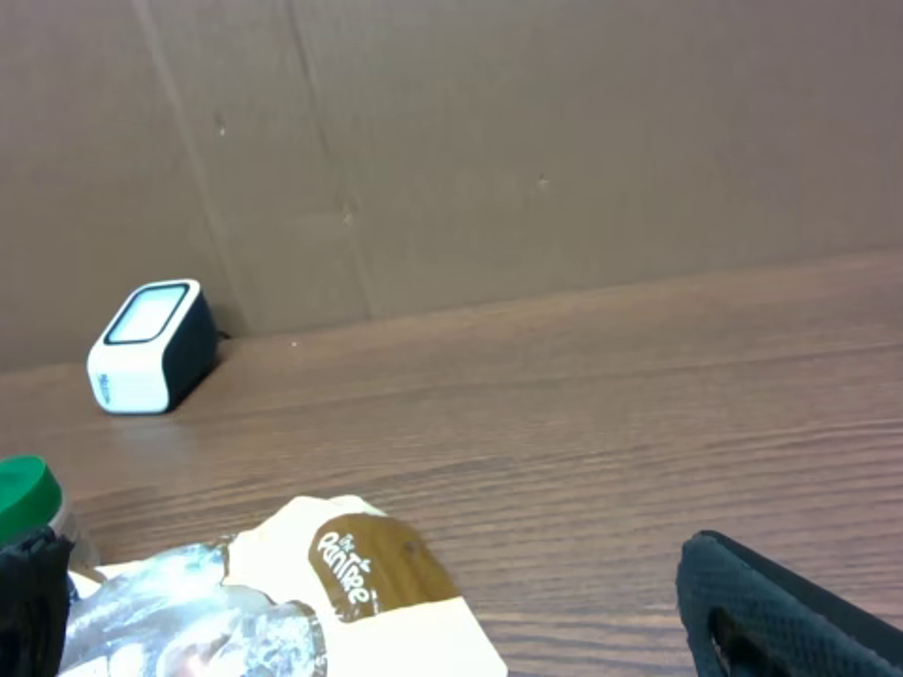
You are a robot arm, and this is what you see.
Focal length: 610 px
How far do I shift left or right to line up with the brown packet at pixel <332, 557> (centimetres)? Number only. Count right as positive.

-3

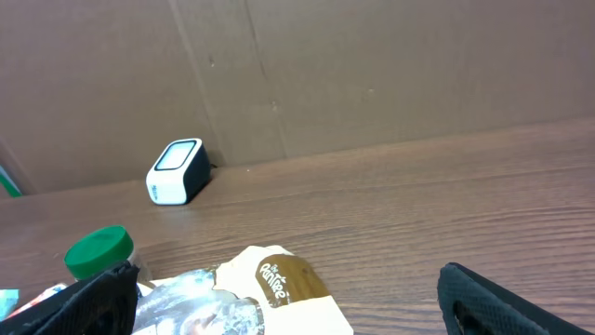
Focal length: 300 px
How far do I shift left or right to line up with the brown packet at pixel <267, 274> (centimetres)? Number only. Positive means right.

-3

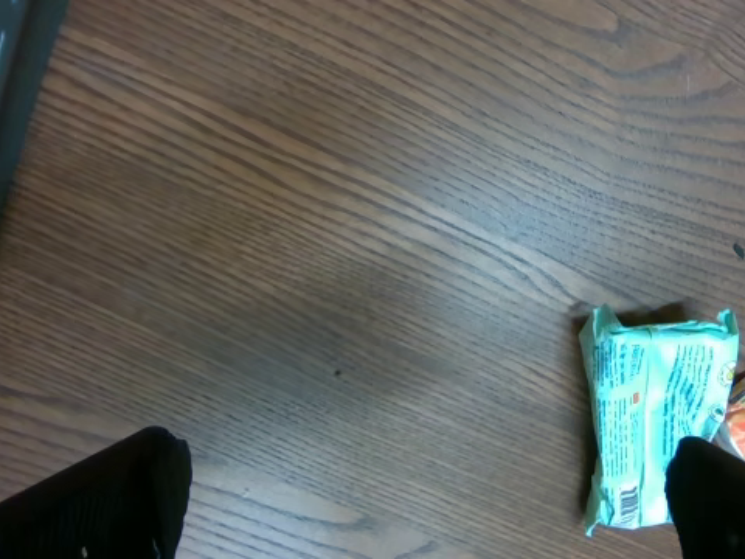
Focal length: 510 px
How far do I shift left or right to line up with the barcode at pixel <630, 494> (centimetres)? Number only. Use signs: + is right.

10

